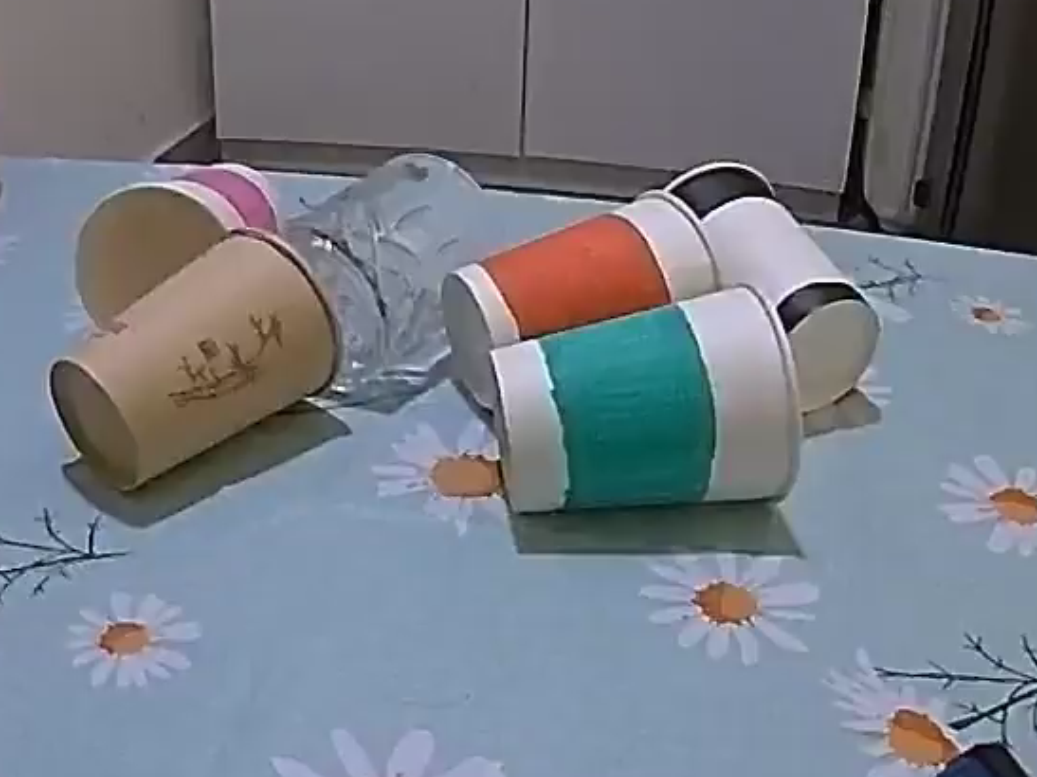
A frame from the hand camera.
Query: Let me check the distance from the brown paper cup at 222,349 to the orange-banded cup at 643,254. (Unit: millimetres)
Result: 156 millimetres
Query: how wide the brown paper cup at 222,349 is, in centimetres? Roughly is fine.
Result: 6 centimetres
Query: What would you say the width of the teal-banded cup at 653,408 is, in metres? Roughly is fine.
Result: 0.06 metres
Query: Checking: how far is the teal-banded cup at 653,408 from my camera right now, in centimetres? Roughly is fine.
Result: 35 centimetres
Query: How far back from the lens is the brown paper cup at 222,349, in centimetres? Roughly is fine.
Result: 39 centimetres
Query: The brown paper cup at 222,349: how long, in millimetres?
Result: 100 millimetres
